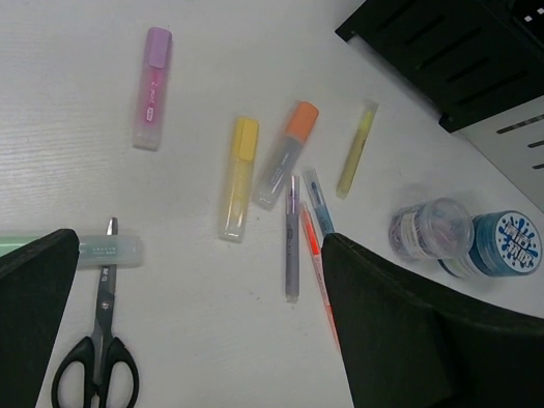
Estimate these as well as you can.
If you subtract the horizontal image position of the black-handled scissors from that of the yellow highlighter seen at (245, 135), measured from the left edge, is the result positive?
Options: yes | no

yes

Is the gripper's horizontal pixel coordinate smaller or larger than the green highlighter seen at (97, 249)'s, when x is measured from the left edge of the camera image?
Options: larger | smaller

larger

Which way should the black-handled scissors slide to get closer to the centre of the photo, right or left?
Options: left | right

right

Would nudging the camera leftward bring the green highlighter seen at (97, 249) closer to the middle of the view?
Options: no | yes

yes

